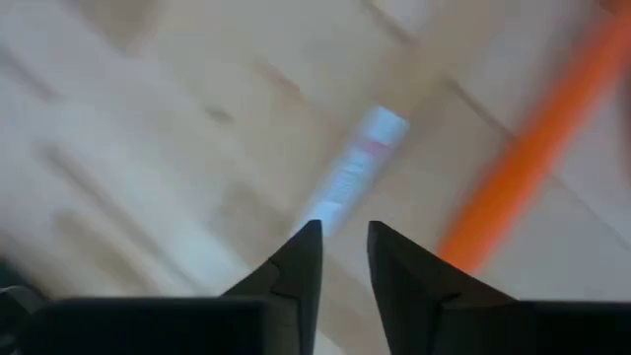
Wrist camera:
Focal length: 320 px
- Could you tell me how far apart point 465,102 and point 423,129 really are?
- 18 millimeters
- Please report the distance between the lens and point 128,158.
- 168 millimeters
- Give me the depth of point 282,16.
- 125 millimeters
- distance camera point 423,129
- 126 millimeters
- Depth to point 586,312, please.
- 35 millimeters
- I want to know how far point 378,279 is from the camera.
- 91 millimeters
